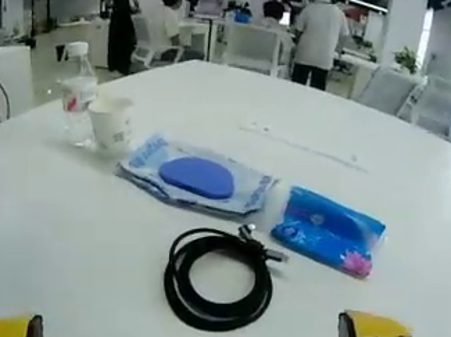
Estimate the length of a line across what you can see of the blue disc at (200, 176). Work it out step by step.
Physical size ≈ 11.1 cm
Endpoints: (161, 165), (234, 186)
Apparent size = √((234 − 161)² + (186 − 165)²) = 76 px
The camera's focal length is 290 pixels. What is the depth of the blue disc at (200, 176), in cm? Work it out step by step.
Depth = focal length × physical size ÷ apparent size = 290 × 11.1 ÷ 76 = 42.4 cm
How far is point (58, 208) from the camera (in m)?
0.352
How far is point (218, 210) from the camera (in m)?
0.363
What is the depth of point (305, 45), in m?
2.333
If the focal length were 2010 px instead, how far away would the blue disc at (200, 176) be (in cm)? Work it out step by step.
Depth = focal length × physical size ÷ apparent size = 2010 × 11.1 ÷ 76 = 293.6 cm
